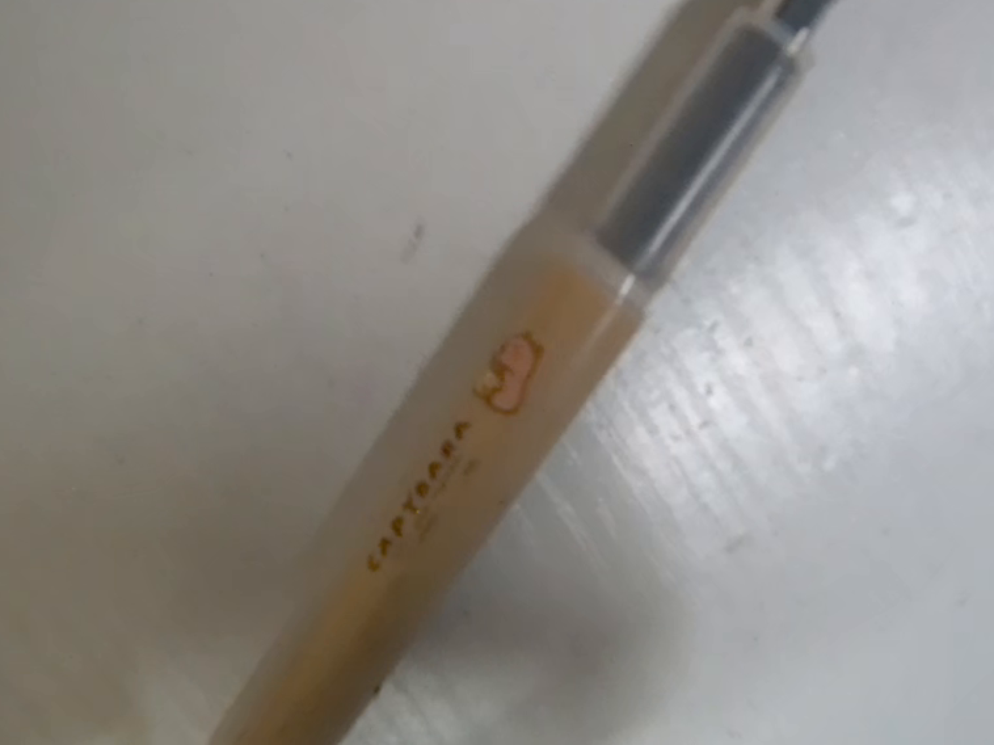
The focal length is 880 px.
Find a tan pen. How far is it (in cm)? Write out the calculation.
Position in the image: (506, 383)
Edge pixels: (467, 312), (587, 397)
Size in pixels = √((587 - 467)² + (397 - 312)²) = 147 px
True size ≈ 1.7 cm
Distance = focal length · true size / size in pixels = 880 · 1.7 / 147 = 10.2 cm
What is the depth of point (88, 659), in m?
0.111
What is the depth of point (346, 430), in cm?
10.5
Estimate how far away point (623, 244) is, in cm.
9.2
